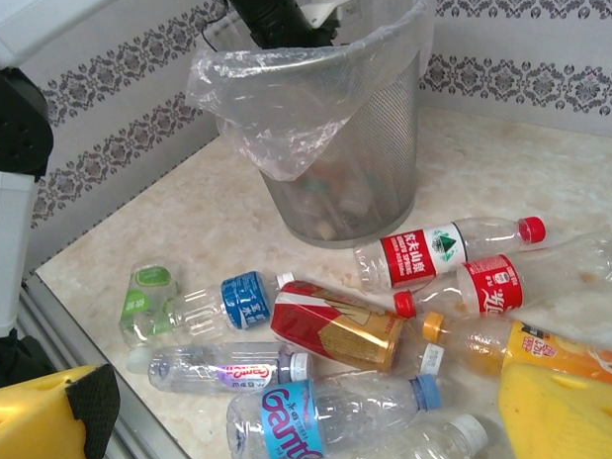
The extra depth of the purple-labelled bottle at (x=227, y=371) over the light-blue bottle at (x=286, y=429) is 0.072 m.
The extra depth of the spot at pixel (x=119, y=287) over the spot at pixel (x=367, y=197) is 0.110 m.
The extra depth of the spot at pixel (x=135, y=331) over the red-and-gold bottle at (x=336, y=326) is 0.081 m.
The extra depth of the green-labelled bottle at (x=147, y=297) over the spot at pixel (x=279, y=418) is 0.164 m.
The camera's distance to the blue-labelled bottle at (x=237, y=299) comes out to 0.460 m.
